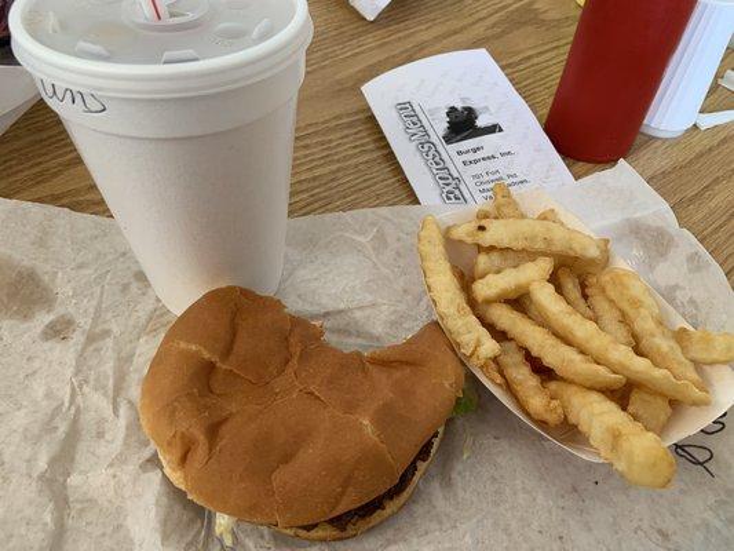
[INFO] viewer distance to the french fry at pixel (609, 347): 328 millimetres
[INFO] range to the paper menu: 472 millimetres
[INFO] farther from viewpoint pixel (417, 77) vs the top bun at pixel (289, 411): Pixel (417, 77)
